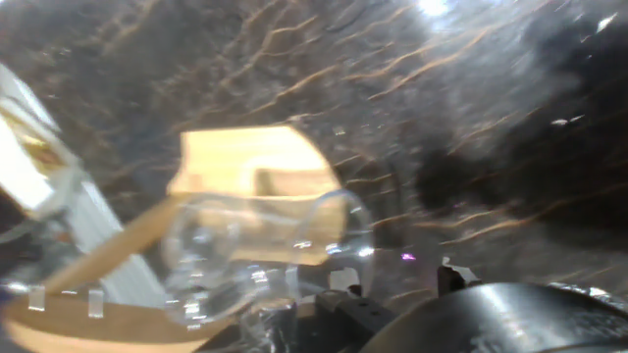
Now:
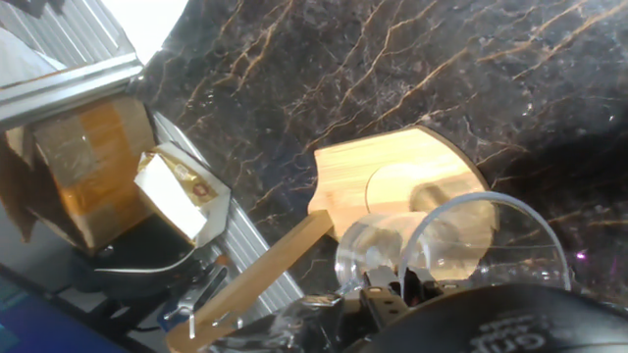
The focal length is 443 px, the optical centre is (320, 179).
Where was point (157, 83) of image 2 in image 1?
[3, 31]
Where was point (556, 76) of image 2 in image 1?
[402, 103]
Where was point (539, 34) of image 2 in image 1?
[392, 66]
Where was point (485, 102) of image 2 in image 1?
[345, 114]
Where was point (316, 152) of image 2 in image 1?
[182, 134]
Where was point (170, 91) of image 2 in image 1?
[18, 41]
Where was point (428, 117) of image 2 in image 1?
[297, 118]
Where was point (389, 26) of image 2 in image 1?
[269, 30]
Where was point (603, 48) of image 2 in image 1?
[436, 87]
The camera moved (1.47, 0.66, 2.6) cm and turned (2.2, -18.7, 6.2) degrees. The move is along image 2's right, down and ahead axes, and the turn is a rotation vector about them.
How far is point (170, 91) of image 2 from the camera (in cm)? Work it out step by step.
Same point in image 1: (18, 41)
Lens distortion: small
Corrected for the turn = (18, 41) rotated by (-2.2, 18.7, -6.2) degrees = (188, 99)
Disparity in x = 188 - 170 = 18 px
Pixels from centre = 188 - 320 = -132 px
Depth = (focal length * move right - pixels from centre * move ahead) / disparity = (443 * 1.47 - (-132) * 2.6) / 18 = (651.21 - (-343.2)) / 18 = 994.41 / 18 = 55.2 cm
